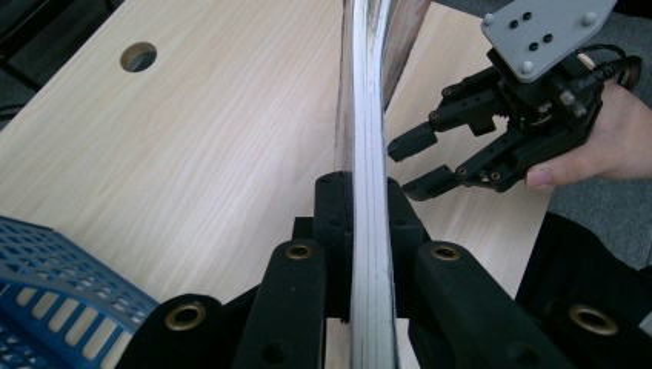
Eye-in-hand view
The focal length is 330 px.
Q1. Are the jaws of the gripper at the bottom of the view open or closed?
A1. The gripper is closed around the item it is holding.

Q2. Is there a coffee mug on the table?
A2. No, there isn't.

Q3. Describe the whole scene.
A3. A black gripper holds what looks like a book or a stack of paper upright over a light wooden table with a round hole in it. A blue plastic basket is at the lower left. On the right, a person's hand is next to a second black gripper with a grey plate on top.

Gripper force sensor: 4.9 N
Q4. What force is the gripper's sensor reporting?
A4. 4.9 N

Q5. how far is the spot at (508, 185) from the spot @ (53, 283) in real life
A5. 329 millimeters.

